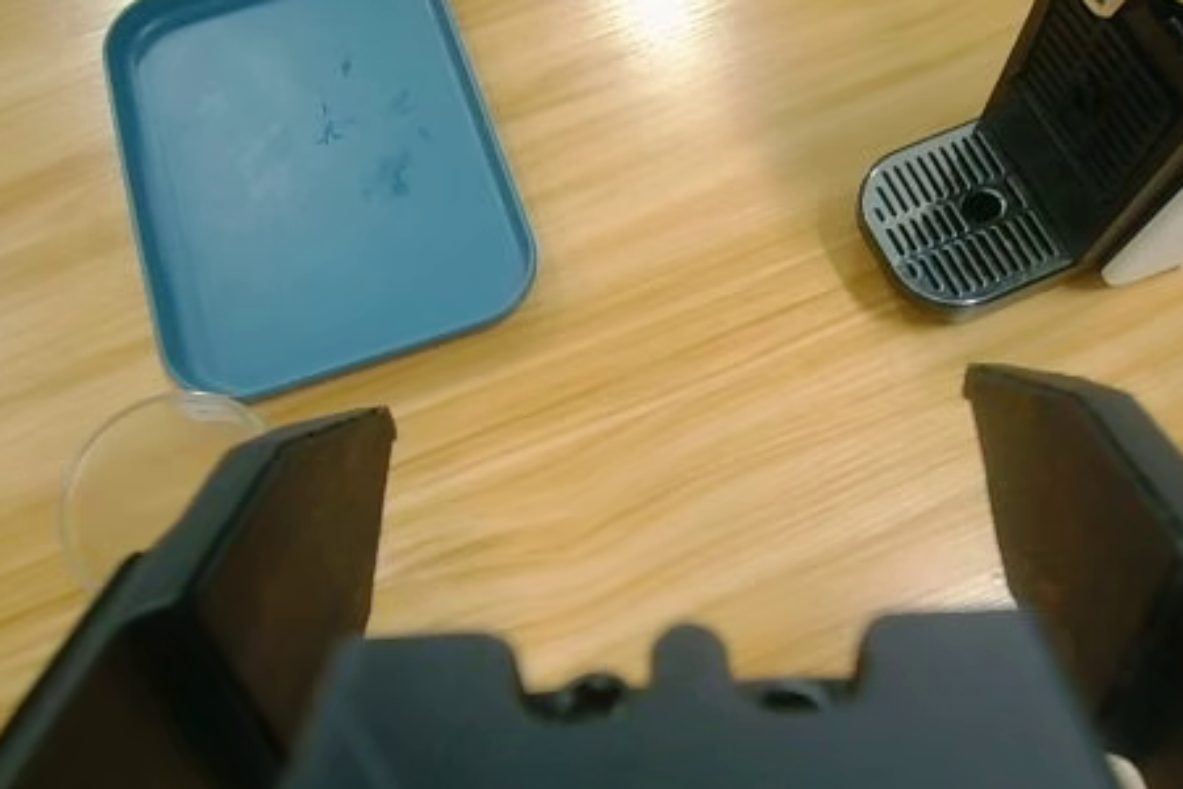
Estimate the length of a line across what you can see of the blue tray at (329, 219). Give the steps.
True size ≈ 17.0 cm
Edges: (134, 216), (484, 111)
Size in pixels = √((484 − 134)² + (216 − 111)²) = 365 px
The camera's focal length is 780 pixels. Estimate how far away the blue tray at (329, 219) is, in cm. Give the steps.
Depth = focal length × true size ÷ size in pixels = 780 × 17.0 ÷ 365 = 36.3 cm
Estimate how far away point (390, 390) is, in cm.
34.6
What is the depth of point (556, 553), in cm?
32.6
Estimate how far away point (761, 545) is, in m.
0.33
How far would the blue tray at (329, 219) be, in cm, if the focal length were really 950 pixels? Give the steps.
Depth = focal length × true size ÷ size in pixels = 950 × 17.0 ÷ 365 = 44.2 cm
